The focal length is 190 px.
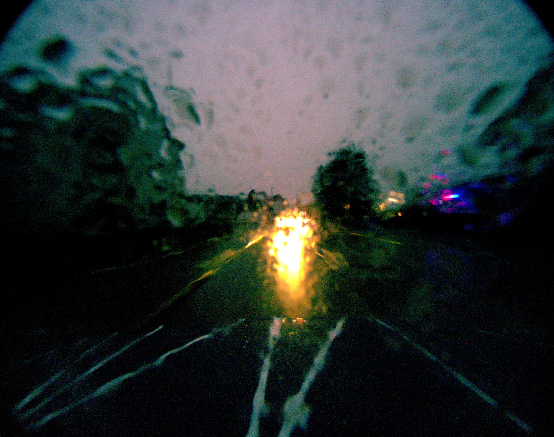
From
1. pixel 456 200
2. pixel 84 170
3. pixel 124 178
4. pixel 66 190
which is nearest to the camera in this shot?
pixel 66 190

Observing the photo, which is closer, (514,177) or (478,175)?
(514,177)

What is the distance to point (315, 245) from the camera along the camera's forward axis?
35.0 ft

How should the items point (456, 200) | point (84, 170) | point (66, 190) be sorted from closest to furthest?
point (66, 190) < point (84, 170) < point (456, 200)

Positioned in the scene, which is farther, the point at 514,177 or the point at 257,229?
the point at 257,229

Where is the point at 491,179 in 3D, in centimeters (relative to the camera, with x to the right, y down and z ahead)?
(1658, -323, 1514)

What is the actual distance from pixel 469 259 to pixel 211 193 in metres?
66.3

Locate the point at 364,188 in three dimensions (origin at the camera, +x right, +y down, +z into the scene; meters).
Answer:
(15.87, -5.88, 35.68)

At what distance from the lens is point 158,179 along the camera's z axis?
16.0m

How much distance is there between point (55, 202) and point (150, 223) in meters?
6.01

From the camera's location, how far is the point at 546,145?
11924mm

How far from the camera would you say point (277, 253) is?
9.35 metres

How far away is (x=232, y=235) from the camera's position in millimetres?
17102

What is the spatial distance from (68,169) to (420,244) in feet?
59.3

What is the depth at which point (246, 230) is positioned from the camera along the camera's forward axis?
2277 centimetres

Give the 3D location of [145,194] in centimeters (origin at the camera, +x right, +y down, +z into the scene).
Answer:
(-918, -181, 1346)

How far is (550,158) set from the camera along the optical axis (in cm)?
1165

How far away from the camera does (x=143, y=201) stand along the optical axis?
13.3m

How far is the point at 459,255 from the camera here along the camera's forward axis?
8467 millimetres

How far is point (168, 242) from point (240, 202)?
50354 mm

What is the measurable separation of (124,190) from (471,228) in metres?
23.9

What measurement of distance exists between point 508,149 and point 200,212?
3084cm

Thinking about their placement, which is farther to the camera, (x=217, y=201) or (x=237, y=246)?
(x=217, y=201)
